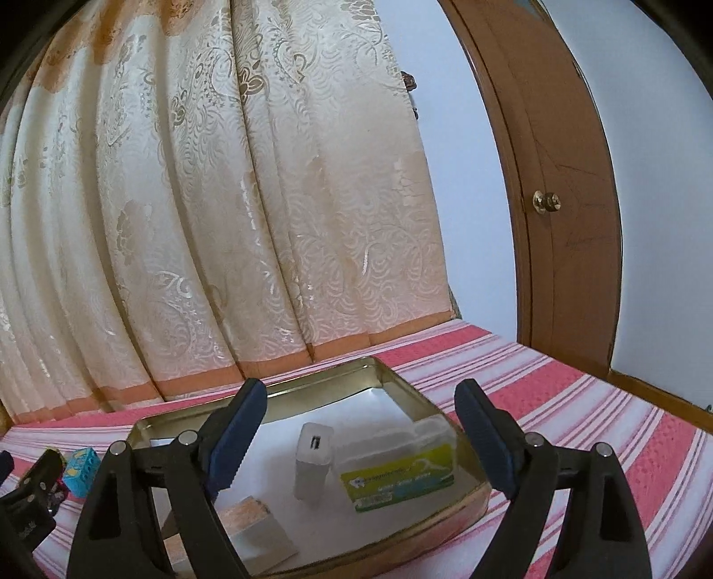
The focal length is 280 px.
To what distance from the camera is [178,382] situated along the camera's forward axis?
0.353m

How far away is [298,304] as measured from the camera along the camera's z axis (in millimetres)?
382

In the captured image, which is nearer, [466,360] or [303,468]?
[303,468]

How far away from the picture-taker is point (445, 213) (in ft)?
1.634

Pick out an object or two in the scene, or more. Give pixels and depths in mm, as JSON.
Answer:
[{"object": "white charger block", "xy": [314, 463], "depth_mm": 142}, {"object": "metal tin", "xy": [392, 379], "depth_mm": 259}, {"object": "green label", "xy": [401, 472], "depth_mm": 144}, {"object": "pinkish-orange block", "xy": [247, 512], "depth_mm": 119}]

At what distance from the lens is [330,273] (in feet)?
1.229

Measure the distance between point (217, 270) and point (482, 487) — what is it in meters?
0.382

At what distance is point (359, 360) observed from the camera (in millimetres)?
293

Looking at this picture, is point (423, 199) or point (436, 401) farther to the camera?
point (423, 199)

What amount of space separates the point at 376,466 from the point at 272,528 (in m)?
0.078

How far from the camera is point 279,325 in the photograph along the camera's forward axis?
381mm

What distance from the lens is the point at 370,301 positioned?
0.418 metres

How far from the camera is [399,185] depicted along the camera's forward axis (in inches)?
14.59

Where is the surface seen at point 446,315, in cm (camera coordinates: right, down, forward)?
(15.5, 1.5, 47.3)

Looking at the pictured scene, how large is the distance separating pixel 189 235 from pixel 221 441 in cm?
34.1

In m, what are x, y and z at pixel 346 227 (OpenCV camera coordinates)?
(-0.018, -0.110, 0.368)

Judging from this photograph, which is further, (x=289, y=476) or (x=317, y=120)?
(x=317, y=120)

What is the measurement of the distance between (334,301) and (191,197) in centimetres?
26.2
